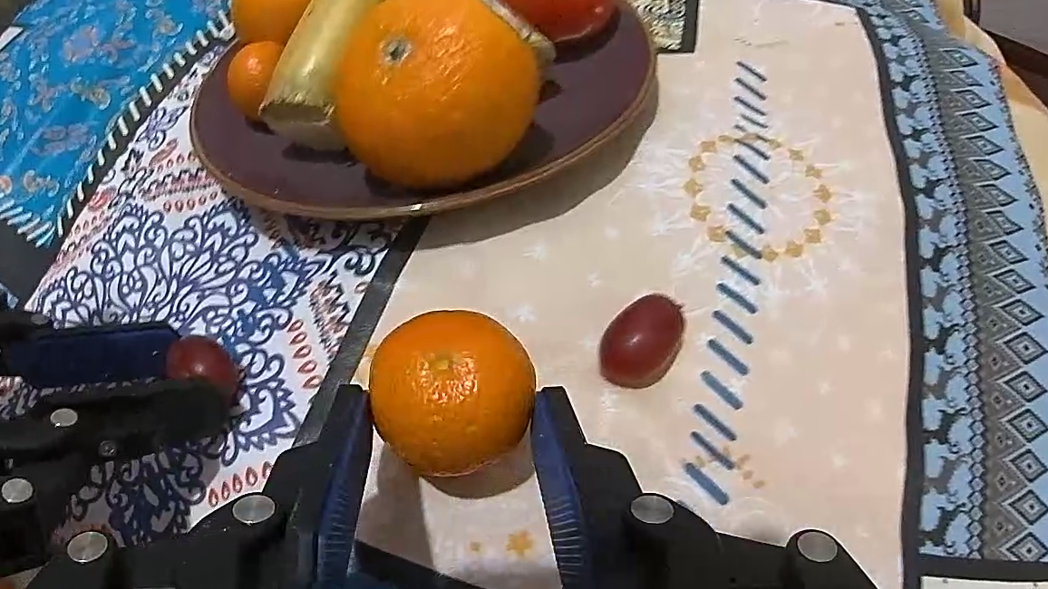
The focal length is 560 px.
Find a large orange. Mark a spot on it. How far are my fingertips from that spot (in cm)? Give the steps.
Where the fingertips would meet: at (450, 423), depth ~ 12.9 cm
Large orange: at (450, 386), depth ~ 10.7 cm
Ahead = object depth - fingertip depth = 10.7 - 12.9 = -2.2 cm
Right of the fingertips ~ 0.0 cm
Down from the fingertips ~ -1.4 cm
Distance = sqrt(ahead**2 + right**2 + down**2) = sqrt((-2.2)**2 + 0.0**2 + (-1.4)**2) = 2.6 cm
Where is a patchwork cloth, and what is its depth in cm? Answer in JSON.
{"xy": [872, 226], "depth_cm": 15.2}
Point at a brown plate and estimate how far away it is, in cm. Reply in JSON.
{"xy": [600, 79], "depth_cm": 19.7}
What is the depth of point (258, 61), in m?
0.202
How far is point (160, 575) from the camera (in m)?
0.063
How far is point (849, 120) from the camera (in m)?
0.176
